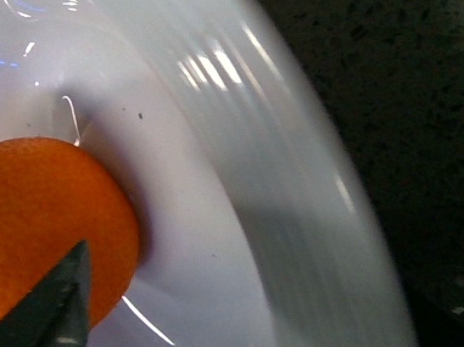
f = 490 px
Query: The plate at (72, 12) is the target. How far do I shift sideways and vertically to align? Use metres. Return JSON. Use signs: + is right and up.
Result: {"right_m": -0.033, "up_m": 0.035}
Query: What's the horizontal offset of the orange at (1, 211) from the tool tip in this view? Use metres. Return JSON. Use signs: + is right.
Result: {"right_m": -0.052}
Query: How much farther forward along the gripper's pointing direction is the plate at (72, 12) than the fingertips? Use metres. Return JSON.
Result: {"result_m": 0.055}
